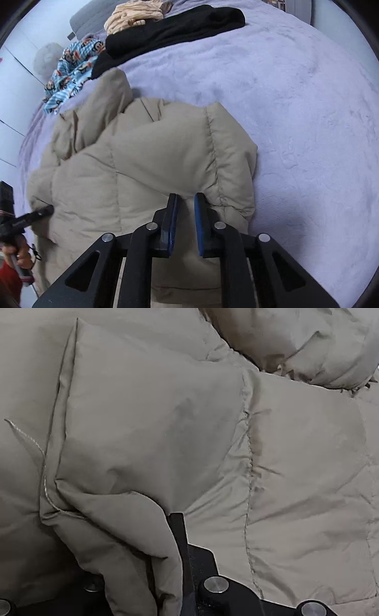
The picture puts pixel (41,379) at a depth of 78 millimeters.
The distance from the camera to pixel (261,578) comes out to 127 millimeters.
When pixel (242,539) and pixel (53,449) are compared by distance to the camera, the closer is pixel (53,449).
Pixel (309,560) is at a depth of 142 millimeters.
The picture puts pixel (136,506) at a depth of 78 millimeters.
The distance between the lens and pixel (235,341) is 162 millimeters.
